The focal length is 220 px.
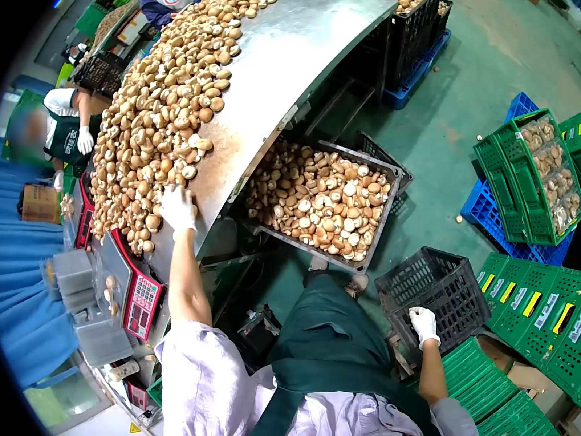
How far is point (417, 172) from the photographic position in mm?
1108

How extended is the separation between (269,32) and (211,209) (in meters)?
0.61

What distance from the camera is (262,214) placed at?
0.85 m

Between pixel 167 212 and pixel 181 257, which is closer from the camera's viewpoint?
pixel 181 257

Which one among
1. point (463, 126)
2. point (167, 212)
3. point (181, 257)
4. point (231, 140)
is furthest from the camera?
point (463, 126)

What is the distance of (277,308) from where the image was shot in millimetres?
1337

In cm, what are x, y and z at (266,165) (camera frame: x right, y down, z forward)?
(-9.9, -20.8, 87.8)

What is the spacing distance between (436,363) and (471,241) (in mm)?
996

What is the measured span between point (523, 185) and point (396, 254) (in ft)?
2.62

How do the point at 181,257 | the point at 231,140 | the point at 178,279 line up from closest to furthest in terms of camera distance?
1. the point at 178,279
2. the point at 181,257
3. the point at 231,140

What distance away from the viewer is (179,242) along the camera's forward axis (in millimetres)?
462

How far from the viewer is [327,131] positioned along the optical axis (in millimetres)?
1145

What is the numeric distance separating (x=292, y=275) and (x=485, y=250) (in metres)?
1.21

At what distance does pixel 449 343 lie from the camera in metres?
0.59

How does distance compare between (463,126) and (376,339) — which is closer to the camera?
(376,339)

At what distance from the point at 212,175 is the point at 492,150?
1204 mm

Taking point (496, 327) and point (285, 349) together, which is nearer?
point (285, 349)

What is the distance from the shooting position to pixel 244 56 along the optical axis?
0.58 metres

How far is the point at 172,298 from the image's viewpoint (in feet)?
1.10

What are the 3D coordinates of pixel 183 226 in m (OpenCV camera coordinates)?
(-0.257, 0.019, 0.489)

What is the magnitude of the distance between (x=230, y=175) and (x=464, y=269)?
2.651 feet

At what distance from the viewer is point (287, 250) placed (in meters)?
1.28

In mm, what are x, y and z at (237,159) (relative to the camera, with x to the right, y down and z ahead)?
(-139, -149, 553)
